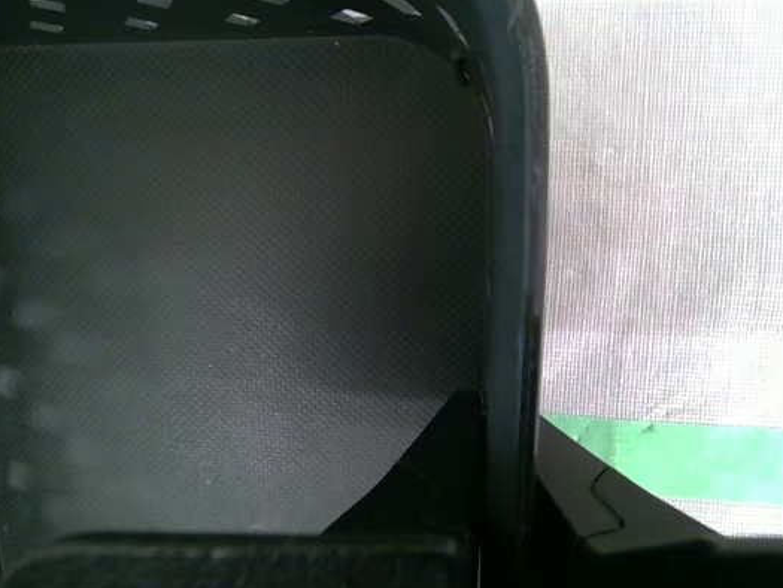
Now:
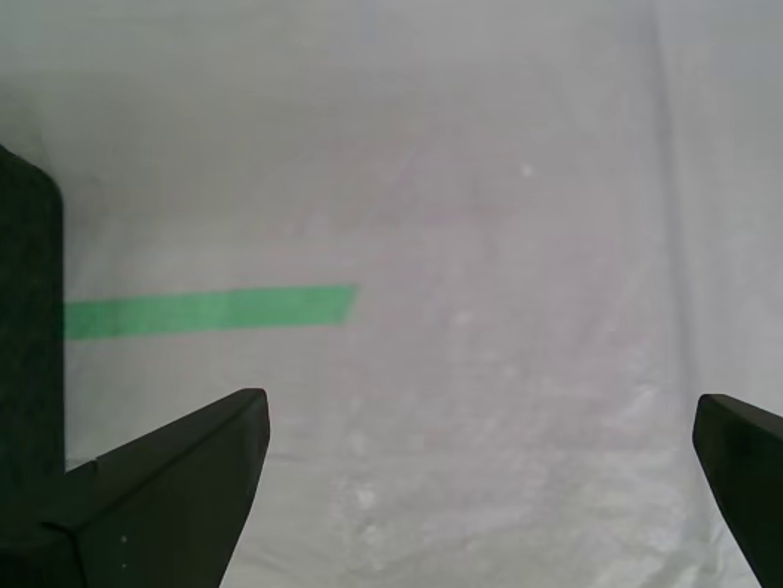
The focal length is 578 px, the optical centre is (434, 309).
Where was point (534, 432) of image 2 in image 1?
out of view
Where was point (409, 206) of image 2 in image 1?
out of view
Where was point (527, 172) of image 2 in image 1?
out of view
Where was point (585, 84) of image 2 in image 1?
out of view
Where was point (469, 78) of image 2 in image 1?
out of view
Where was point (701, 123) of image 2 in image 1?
out of view
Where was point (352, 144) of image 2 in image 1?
out of view
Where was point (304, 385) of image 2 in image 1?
out of view
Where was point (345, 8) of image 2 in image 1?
out of view
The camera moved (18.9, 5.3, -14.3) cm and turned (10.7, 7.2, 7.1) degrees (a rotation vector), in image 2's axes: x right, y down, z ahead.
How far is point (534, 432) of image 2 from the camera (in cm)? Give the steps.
Same point in image 1: out of view, so can't triangulate
Depth by eye ≈ 27.9 cm
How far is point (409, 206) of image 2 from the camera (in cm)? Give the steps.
Same point in image 1: out of view, so can't triangulate
Depth by eye ≈ 28.9 cm
